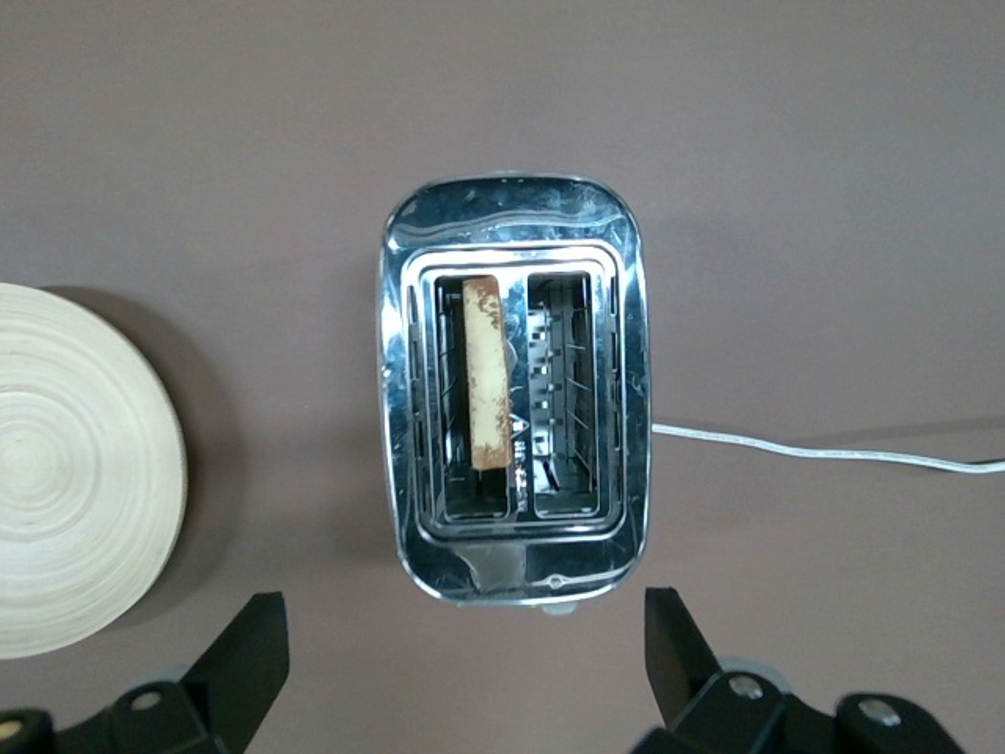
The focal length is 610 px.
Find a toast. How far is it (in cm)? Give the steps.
Pixel: (487, 395)
Opposite edges: (482, 277), (492, 468)
Span in the image = √((492 - 482)² + (468 - 277)²) = 191 px
Actual span ≈ 10.4 cm
Depth = focal length · actual span / span in the image = 610 · 10.4 / 191 = 33.2 cm
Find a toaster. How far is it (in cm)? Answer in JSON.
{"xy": [500, 563], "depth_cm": 35.2}
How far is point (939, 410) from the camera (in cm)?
53.4
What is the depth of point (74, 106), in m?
0.49
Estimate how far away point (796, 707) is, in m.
0.10
